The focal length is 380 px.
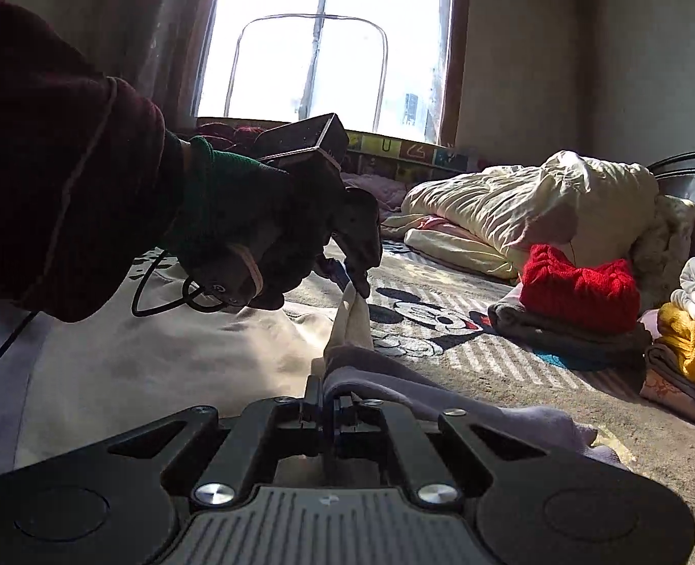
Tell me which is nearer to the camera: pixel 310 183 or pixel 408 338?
pixel 310 183

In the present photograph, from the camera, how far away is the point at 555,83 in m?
1.574

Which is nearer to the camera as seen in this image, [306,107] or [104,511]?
[104,511]

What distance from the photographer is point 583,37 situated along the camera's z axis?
1.481 metres

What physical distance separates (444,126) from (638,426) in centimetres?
168.0

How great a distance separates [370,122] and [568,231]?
1.248 meters

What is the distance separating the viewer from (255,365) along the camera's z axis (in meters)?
0.297

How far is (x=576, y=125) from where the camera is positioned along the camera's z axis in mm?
1618

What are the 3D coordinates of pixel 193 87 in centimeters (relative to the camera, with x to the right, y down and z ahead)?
(-81.5, -106.2, 174.3)

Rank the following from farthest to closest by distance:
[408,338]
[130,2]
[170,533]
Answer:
[130,2]
[408,338]
[170,533]

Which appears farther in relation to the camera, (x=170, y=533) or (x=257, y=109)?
(x=257, y=109)

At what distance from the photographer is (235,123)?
67.19 inches

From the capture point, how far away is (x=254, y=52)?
169.3 cm

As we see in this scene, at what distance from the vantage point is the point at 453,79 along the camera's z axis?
162.1 cm

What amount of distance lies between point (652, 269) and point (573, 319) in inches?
24.48

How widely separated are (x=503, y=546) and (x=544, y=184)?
0.965m

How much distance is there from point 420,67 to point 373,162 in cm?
56.9

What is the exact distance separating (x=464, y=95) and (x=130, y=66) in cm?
175.1

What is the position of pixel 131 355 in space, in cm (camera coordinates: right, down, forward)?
(-17.2, 5.8, 26.5)

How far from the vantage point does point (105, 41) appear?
5.238ft

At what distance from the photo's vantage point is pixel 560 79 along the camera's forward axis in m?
1.565

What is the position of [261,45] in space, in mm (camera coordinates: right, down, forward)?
(-435, -1249, 1680)

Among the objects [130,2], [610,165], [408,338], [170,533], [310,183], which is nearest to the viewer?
[170,533]
